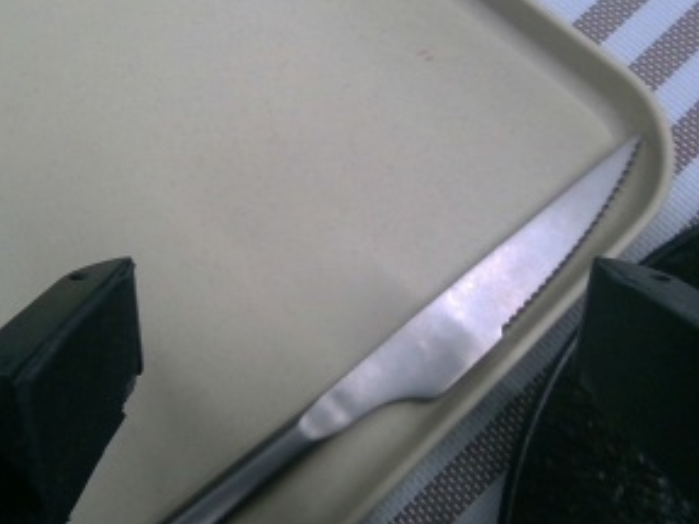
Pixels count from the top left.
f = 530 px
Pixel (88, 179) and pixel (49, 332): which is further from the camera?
Pixel (88, 179)

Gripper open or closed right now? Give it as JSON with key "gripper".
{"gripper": "open"}

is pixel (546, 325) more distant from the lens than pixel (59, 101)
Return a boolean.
False

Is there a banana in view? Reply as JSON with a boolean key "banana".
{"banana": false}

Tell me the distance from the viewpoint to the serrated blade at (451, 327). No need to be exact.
16cm

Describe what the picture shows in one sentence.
A metal knife with a serrated edge lies on a beige tray over a striped woven surface, with dark gripper fingers at the left and right and a black object at the lower right.

